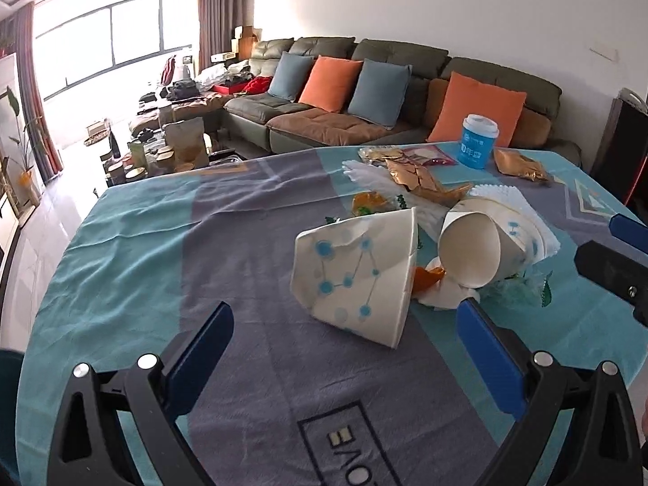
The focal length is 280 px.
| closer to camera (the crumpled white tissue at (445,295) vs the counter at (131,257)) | the crumpled white tissue |
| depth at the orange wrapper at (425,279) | 189 millimeters |
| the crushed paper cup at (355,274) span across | 76 millimeters |
